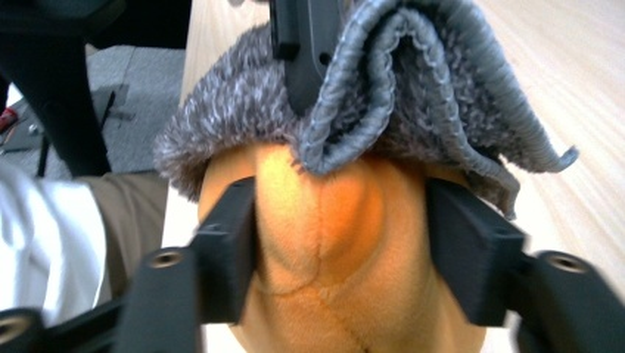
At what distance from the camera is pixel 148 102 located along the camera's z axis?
1.307 m

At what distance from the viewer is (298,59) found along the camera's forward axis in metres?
0.082

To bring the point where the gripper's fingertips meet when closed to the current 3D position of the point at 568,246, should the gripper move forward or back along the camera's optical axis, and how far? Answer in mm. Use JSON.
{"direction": "forward", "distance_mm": 94}

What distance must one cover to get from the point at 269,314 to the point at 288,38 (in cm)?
7.1

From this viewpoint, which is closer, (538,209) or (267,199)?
(267,199)

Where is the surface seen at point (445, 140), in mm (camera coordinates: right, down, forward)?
(37, -10, 89)

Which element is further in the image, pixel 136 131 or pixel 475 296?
pixel 136 131

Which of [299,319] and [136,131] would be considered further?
[136,131]

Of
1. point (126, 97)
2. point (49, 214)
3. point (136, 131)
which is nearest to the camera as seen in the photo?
point (49, 214)

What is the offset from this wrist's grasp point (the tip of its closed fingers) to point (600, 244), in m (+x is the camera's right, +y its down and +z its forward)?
(0.179, 0.038, 0.095)

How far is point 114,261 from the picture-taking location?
282 millimetres

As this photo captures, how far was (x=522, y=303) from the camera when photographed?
2.59 inches

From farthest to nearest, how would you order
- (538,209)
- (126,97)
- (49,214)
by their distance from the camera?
1. (126,97)
2. (49,214)
3. (538,209)

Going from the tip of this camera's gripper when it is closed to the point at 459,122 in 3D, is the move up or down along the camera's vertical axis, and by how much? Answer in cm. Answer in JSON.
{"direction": "up", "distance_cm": 2.1}

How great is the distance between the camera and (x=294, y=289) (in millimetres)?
79

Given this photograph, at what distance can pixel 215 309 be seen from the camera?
0.071m

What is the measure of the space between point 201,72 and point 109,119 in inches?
45.24

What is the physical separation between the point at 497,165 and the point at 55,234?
315 mm

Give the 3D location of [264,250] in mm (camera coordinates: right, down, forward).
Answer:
(-12, 19, 81)

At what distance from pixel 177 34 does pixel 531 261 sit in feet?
4.568

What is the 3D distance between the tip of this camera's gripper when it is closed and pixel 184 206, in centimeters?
14.6

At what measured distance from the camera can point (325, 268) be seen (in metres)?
0.088

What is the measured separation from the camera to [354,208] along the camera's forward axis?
7.9cm

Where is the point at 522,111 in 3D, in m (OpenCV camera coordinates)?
(0.058, -0.018, 0.087)

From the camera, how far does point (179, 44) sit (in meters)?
1.243

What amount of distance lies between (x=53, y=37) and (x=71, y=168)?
0.221 meters
